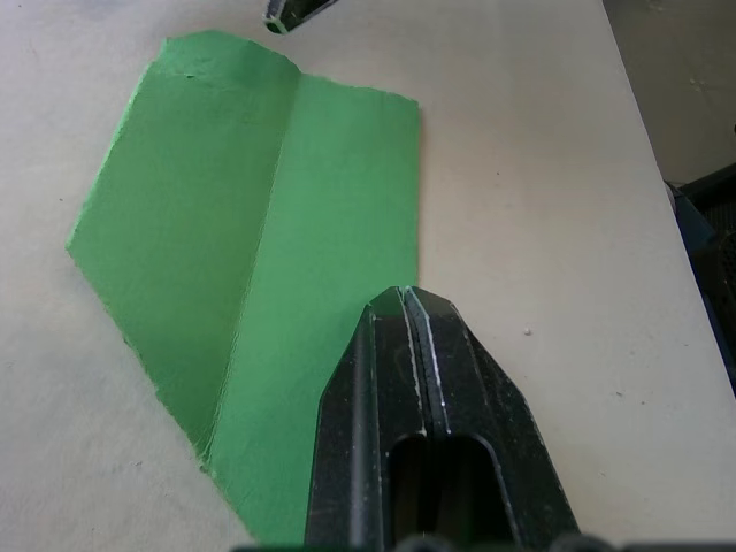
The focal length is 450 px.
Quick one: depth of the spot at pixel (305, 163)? About 0.117 m.
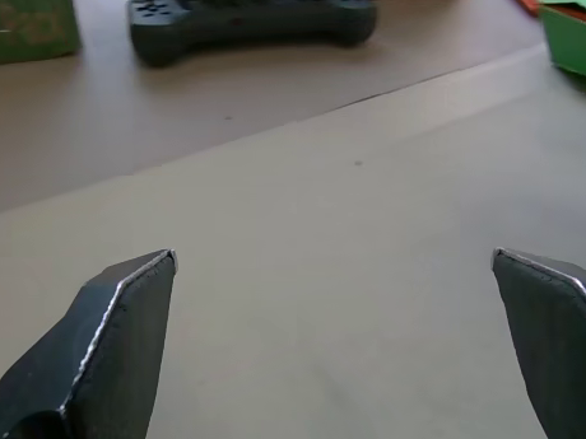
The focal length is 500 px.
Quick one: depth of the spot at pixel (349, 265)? About 0.232 m.
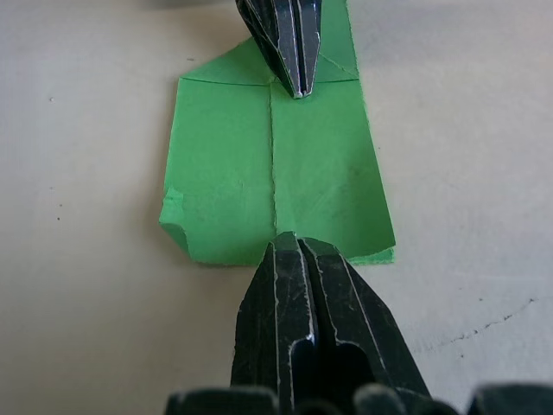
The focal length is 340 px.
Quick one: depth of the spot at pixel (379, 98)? About 0.129 m.
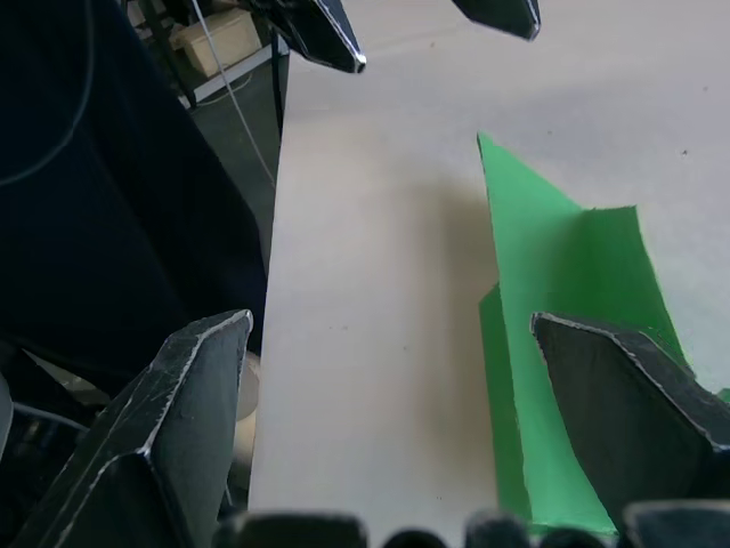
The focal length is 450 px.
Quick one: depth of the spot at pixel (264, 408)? About 0.155 m.
